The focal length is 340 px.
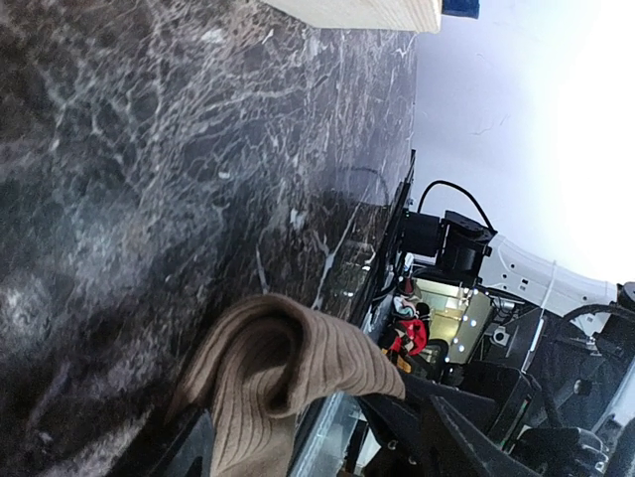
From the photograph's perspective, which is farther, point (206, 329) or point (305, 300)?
point (305, 300)

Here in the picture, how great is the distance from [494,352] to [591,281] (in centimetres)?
67.7

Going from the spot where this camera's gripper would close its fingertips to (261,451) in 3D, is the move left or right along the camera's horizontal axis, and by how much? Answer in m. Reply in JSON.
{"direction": "left", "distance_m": 0.021}

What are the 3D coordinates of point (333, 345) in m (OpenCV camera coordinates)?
(0.009, 0.038, 0.119)

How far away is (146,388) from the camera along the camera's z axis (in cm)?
8.1

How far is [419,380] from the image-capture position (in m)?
0.139

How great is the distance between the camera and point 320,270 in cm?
21.0

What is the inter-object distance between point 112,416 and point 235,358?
44mm

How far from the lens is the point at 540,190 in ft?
1.895

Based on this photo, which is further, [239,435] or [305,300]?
[305,300]

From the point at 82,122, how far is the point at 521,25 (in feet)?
2.132

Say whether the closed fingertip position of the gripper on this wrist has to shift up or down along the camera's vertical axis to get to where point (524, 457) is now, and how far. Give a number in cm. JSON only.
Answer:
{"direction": "down", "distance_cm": 3.7}

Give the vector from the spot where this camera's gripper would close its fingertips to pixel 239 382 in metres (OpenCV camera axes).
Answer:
(-0.025, -0.005, 0.015)

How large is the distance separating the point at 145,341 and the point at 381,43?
270 mm

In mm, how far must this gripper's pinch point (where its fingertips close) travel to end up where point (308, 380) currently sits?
17

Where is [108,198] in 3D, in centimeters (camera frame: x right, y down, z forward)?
(-4.1, -0.9, 6.2)

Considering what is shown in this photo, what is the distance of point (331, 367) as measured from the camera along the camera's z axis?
115 mm

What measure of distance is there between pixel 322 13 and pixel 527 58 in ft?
1.861

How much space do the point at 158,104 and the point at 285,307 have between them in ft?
0.239

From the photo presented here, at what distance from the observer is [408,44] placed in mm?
370

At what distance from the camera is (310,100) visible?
5.62 inches

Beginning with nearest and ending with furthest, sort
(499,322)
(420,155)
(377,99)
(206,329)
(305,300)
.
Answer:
(206,329) → (305,300) → (377,99) → (420,155) → (499,322)

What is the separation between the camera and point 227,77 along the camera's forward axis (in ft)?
0.290

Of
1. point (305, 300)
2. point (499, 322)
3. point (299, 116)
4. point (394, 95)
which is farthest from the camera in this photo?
point (499, 322)

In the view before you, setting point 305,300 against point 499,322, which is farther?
point 499,322

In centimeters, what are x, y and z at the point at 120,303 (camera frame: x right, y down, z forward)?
(-4.3, 1.5, 7.0)

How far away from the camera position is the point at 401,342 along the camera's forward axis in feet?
2.267
